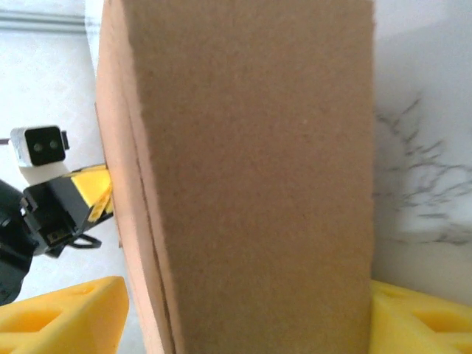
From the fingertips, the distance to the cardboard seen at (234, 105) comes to 6.3 cm.
